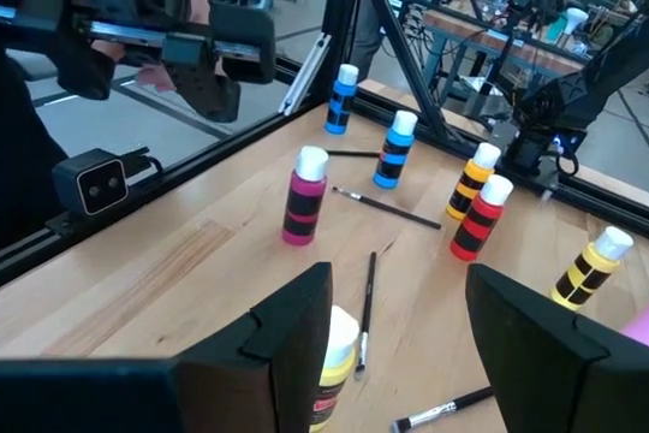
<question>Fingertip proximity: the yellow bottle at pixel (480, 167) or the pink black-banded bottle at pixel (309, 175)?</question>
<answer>pink black-banded bottle</answer>
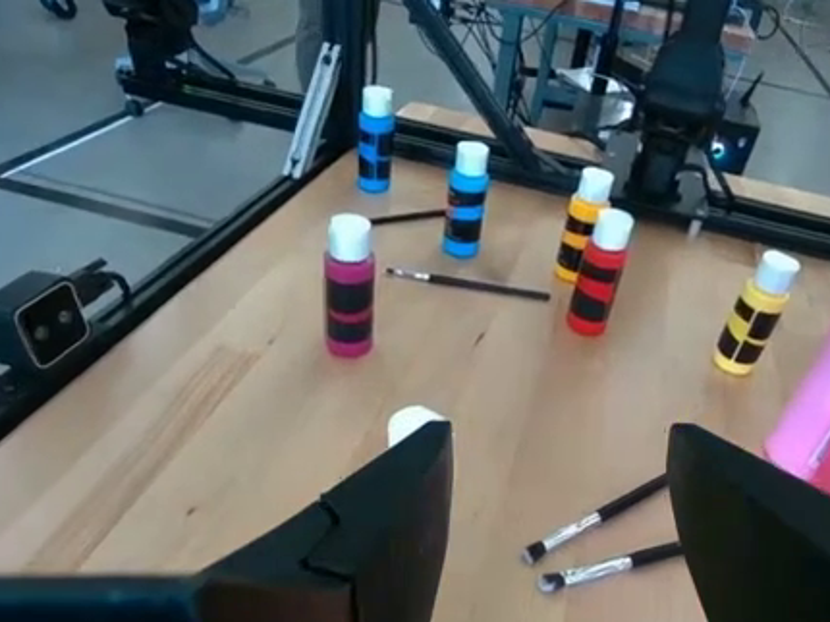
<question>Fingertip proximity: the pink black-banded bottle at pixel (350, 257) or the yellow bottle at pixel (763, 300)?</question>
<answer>pink black-banded bottle</answer>
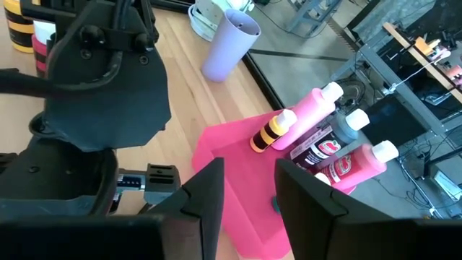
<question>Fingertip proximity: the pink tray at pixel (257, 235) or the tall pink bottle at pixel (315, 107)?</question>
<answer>pink tray</answer>
